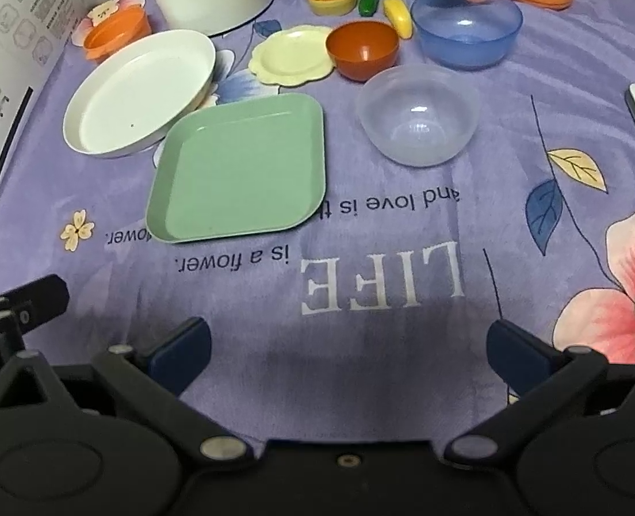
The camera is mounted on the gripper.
i need the depth for the spot at pixel [531, 324]
Round it.
Answer: It's roughly 23cm from the lens.
Depth reading at the spot at pixel [499, 182]? Round it.
Answer: Depth: 28cm.
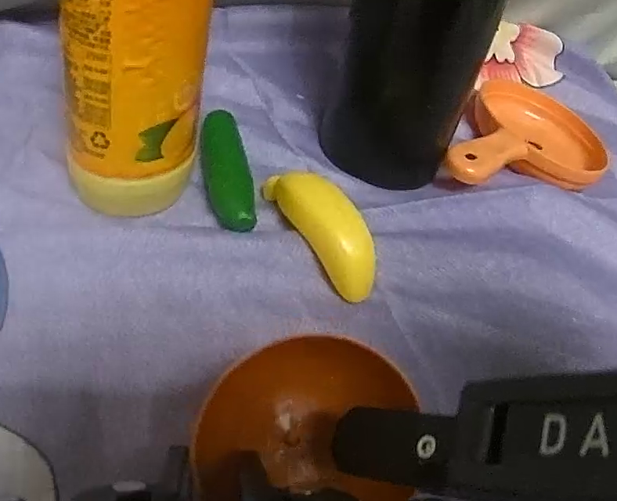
i need the depth for the spot at pixel [19, 309]
Round it.
Answer: It's roughly 19cm from the lens.
Depth reading at the spot at pixel [12, 103]? Round it.
Answer: Depth: 26cm.
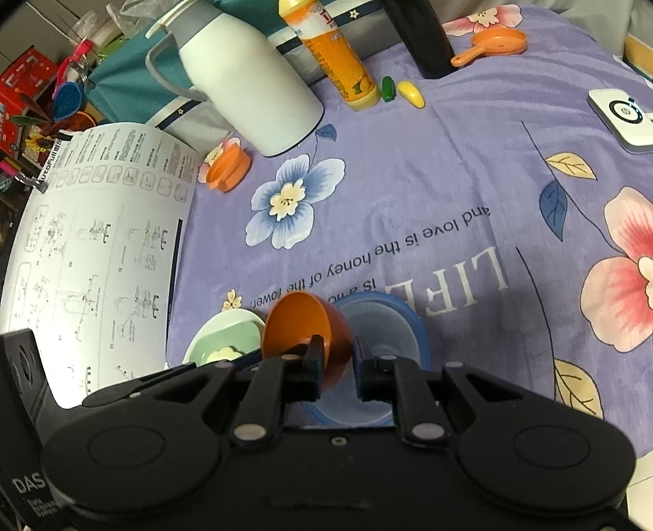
i need the depth for the spot at pixel [458, 266]
Round it.
Answer: It's roughly 24cm from the lens.
Depth reading at the spot at pixel [489, 144]? Round it.
Answer: Depth: 27cm.
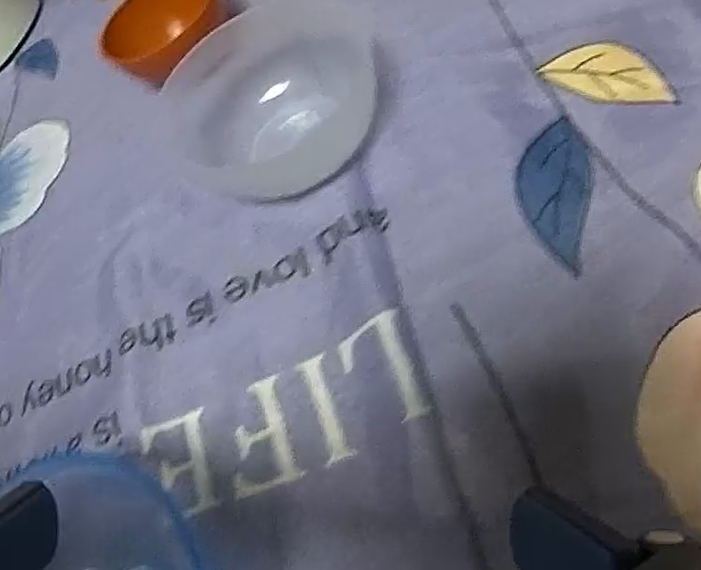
i need the depth for the spot at pixel [544, 152]
Round it.
Answer: It's roughly 24cm from the lens.
Depth reading at the spot at pixel [370, 226]? Round it.
Answer: Depth: 25cm.
